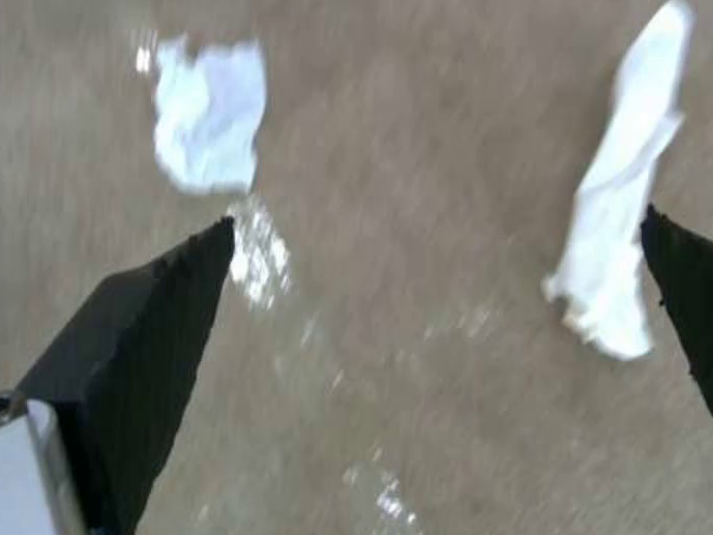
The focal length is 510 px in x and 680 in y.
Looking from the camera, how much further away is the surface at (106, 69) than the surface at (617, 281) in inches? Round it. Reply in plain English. Just about 4 inches.
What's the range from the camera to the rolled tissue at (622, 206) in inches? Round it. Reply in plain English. About 14 inches.
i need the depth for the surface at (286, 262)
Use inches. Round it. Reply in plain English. About 16 inches.
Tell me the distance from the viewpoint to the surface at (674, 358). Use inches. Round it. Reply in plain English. The depth is 16 inches.
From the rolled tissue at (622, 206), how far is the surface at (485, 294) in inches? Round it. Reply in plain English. ~4 inches
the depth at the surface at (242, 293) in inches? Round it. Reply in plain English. Estimated at 15 inches.
